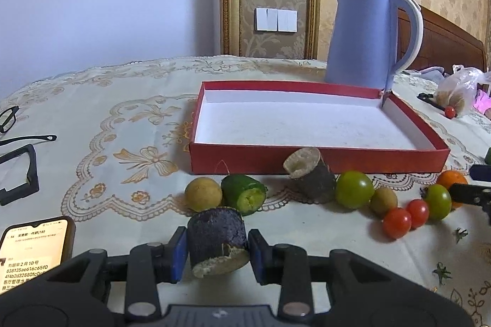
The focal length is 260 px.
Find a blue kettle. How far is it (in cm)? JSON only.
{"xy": [363, 47], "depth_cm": 40.9}
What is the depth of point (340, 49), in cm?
45.0
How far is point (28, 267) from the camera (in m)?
0.147
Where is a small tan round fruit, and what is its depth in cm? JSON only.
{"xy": [202, 194], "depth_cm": 20.2}
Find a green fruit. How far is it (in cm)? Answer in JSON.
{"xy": [353, 189], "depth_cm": 19.9}
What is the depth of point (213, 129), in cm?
32.6
